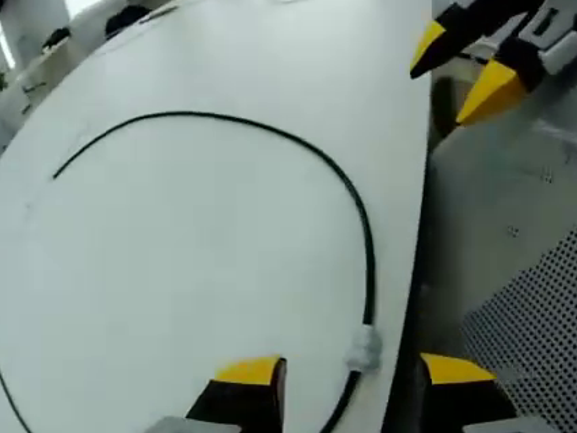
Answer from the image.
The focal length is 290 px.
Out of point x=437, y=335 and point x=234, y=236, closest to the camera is point x=437, y=335.
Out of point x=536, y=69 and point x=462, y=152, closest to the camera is point x=536, y=69.
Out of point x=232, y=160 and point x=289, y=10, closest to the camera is point x=232, y=160.
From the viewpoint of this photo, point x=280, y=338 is 8 inches away.
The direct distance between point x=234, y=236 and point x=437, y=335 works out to 7 inches.
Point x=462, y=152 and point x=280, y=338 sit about 9 inches from each other.
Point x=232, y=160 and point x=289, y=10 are 21 inches apart.
